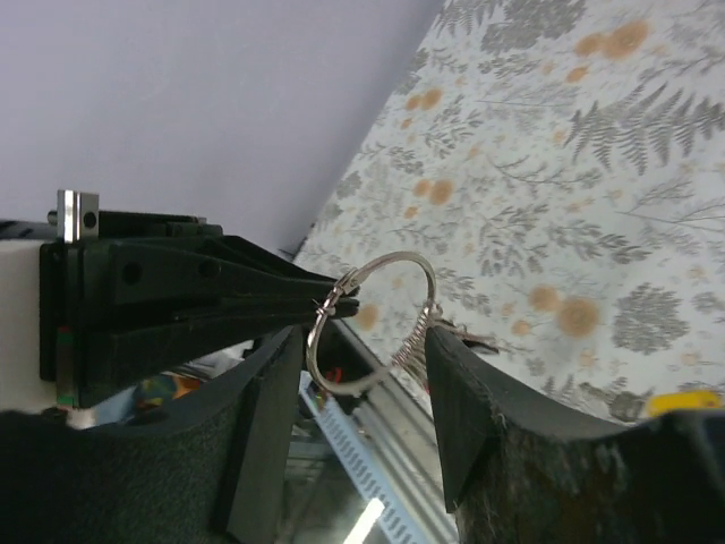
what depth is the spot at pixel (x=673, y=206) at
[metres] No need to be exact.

I'd estimate 0.39 metres.

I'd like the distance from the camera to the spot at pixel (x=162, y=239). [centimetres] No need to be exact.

It's 18 centimetres away.

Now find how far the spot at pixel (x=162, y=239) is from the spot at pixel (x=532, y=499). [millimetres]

Just about 171 millimetres.

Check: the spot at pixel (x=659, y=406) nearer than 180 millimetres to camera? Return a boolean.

false

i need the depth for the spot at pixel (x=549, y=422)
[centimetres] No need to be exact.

It's about 7 centimetres away.

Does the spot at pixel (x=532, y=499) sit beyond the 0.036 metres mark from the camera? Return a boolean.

true

